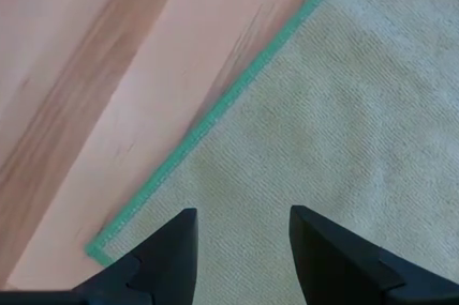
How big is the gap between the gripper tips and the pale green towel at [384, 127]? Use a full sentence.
Measured from the fingertips, the pale green towel at [384, 127] is 14.3 centimeters away.

